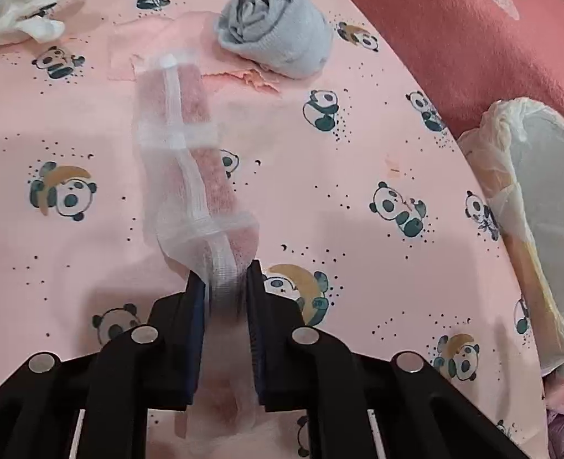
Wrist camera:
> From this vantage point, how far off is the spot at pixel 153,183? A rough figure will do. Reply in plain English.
The estimated depth of the spot at pixel 153,183 from the camera is 147 mm.
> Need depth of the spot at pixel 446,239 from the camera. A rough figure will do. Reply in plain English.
The spot at pixel 446,239 sits 180 mm from the camera.
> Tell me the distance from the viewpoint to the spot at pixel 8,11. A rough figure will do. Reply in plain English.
The z-distance from the camera to the spot at pixel 8,11 is 126 mm.
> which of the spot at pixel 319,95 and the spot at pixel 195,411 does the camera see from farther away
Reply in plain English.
Of the spot at pixel 319,95 and the spot at pixel 195,411, the one sitting further away is the spot at pixel 319,95.
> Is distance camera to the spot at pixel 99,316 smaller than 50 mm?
Nope.
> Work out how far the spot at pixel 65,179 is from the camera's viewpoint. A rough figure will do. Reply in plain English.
In camera coordinates, the spot at pixel 65,179 has a depth of 135 mm.
